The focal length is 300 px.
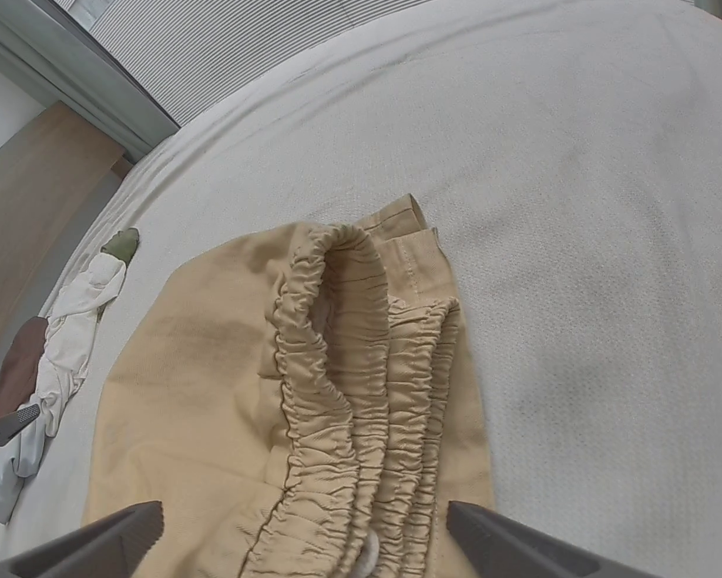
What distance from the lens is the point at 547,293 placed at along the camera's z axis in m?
0.127

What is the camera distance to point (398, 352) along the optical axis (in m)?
0.109

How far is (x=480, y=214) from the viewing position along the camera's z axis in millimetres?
168

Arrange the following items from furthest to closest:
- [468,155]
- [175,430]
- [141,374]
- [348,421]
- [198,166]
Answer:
[198,166] > [468,155] > [141,374] > [175,430] > [348,421]

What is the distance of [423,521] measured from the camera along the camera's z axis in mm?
86

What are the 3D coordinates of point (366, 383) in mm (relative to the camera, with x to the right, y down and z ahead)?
(2, 30, 97)

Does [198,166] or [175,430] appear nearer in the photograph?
[175,430]

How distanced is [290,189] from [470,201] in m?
0.168

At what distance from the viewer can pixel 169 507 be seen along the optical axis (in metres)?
0.086

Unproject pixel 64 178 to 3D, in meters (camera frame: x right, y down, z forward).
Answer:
(-1.046, -0.478, 0.793)

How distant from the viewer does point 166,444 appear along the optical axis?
0.370 feet

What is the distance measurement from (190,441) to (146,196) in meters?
0.679

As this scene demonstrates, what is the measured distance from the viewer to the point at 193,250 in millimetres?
305

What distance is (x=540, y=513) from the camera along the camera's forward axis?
80 mm

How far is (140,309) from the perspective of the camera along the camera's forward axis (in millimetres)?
294

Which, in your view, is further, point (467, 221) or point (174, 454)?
point (467, 221)

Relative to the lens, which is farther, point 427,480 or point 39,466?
point 39,466

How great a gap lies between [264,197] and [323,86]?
26.6 cm

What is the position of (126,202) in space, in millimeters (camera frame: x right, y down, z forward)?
(-603, -261, 667)

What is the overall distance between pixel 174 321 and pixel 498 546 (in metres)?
0.182

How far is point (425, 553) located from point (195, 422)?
0.115m

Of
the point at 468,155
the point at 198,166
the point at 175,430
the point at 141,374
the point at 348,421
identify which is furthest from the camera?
the point at 198,166

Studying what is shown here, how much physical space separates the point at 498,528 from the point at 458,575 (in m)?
0.035
